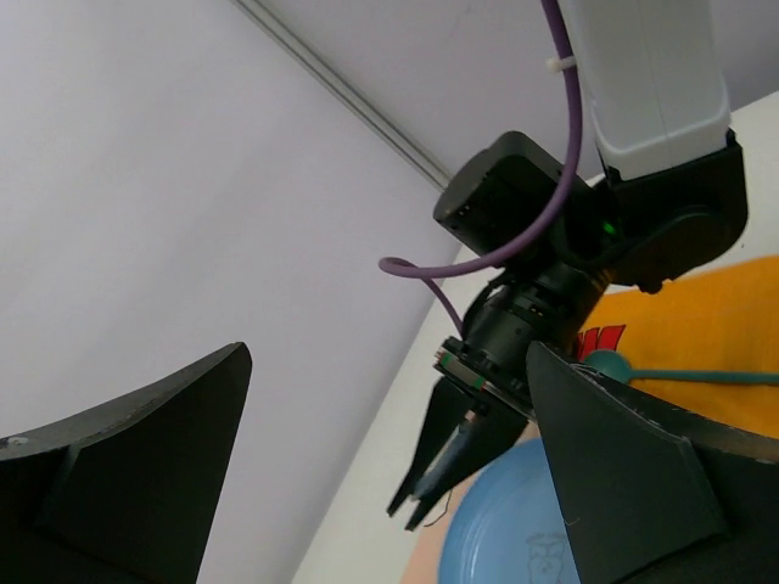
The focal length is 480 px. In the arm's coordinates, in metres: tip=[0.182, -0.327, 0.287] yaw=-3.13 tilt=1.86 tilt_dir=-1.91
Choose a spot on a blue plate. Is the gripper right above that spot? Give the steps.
Blue plate: at (506, 538)
Spot straight below the gripper: below the image
Error right in the image ≈ -0.145 m
Error up in the image ≈ 0.157 m
Image right, in the arm's axes = (cos(yaw), sin(yaw)) = (cos(-3.13), sin(-3.13)) = (-1.000, -0.012)
Image up, in the arm's axes = (-sin(yaw), cos(yaw)) = (0.012, -1.000)
Move = error right · image right + error up · image up = -0.145 · (-1.000, -0.012) + 0.157 · (0.012, -1.000) = (0.147, -0.155) m
Goal = tip + move = (0.182, -0.327) + (0.147, -0.155) = (0.329, -0.482) m
Length of the move = √(0.147² + (-0.155)²) = 0.214 m
Lined up (within 0.02 m)? 0.214 ≥ 0.02, so no
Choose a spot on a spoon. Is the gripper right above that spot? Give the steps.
Spoon: at (604, 359)
Spot straight below the gripper: below the image
Error right in the image ≈ 0.013 m
Error up in the image ≈ 0.238 m
Image right, in the arm's axes = (cos(yaw), sin(yaw)) = (cos(-3.13), sin(-3.13)) = (-1.000, -0.012)
Image up, in the arm's axes = (-sin(yaw), cos(yaw)) = (0.012, -1.000)
Move = error right · image right + error up · image up = 0.013 · (-1.000, -0.012) + 0.238 · (0.012, -1.000) = (-0.010, -0.238) m
Goal = tip + move = (0.182, -0.327) + (-0.010, -0.238) = (0.172, -0.565) m
Length of the move = √((-0.010)² + (-0.238)²) = 0.238 m
Lined up (within 0.02 m)? 0.238 ≥ 0.02, so no
